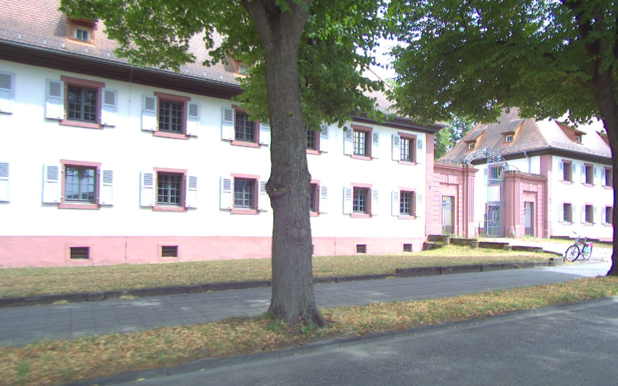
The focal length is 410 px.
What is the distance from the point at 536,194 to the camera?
29935mm

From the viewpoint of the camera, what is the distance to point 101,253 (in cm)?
1546

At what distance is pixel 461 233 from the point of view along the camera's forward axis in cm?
2568

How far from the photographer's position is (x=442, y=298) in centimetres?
745

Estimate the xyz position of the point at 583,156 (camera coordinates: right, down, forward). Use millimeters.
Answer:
(21806, -2738, 32743)

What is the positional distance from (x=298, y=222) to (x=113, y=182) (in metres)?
12.7

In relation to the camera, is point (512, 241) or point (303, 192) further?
point (512, 241)

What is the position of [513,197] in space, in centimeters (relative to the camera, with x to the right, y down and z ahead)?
(1411, 34, 2827)

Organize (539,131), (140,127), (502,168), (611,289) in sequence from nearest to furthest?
1. (611,289)
2. (140,127)
3. (502,168)
4. (539,131)

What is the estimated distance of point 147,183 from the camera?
1646 centimetres

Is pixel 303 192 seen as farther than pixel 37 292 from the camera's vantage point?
No

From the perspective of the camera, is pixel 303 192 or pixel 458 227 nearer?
pixel 303 192

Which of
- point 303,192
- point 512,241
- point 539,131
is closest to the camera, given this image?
point 303,192

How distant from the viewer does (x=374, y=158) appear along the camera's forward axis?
22317 mm

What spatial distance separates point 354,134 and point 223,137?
23.5ft

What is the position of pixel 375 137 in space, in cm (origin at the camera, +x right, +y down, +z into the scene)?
(358, -286, 2234)

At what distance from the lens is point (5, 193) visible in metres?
14.2

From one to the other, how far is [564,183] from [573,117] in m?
22.9

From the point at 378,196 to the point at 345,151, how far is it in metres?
3.09

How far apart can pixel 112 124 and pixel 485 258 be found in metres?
14.3

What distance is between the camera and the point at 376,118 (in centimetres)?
769

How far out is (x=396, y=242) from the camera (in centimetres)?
2271

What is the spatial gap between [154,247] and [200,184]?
3.10m
